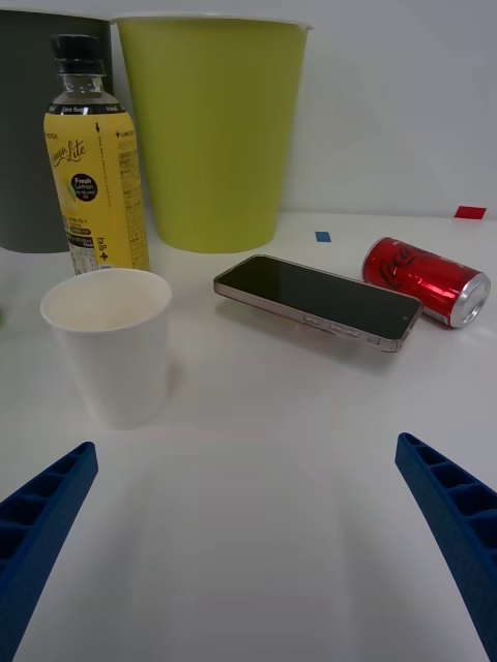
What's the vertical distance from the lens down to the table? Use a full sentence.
The lens's height over the table is 19.8 cm.

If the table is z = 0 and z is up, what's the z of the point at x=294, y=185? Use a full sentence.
The point at x=294, y=185 is 3.9 cm above the table.

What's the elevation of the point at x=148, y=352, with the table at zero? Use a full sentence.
The point at x=148, y=352 is 6.0 cm above the table.

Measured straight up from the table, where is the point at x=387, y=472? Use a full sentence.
Measured up from the table, the point at x=387, y=472 is at 0.0 cm.

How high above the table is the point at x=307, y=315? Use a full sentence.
Measured up from the table, the point at x=307, y=315 is at 3.8 cm.

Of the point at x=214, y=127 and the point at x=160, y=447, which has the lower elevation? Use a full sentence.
The one that's lower is the point at x=160, y=447.

